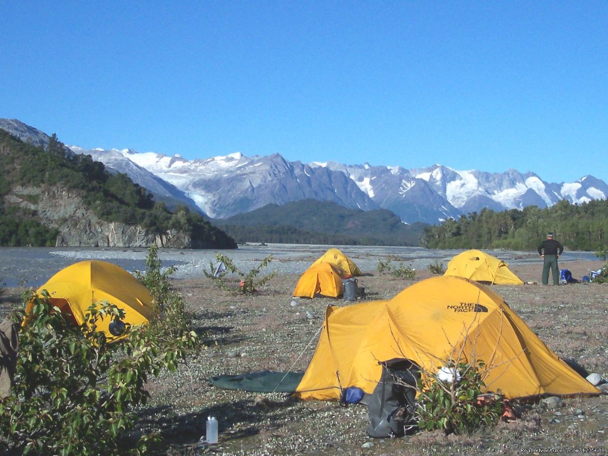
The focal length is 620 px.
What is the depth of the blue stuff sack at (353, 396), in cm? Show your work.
Endpoints: (343, 394), (365, 394)
True size ≈ 31.7 cm
Apparent size = 365 − 343 = 22 px
Distance from the camera = focal length × true size ÷ apparent size = 620 × 31.7 ÷ 22 = 893.4 cm
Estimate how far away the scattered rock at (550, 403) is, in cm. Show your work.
Endpoints: (541, 401), (562, 401)
True size ≈ 29.8 cm
Apparent size = 562 − 541 = 21 px
Distance from the camera = focal length × true size ÷ apparent size = 620 × 29.8 ÷ 21 = 879.8 cm
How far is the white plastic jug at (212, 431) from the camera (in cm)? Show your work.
Endpoints: (212, 416), (212, 444)
True size ≈ 33.1 cm
Apparent size = 444 − 416 = 28 px
Distance from the camera = focal length × true size ÷ apparent size = 620 × 33.1 ÷ 28 = 732.9 cm
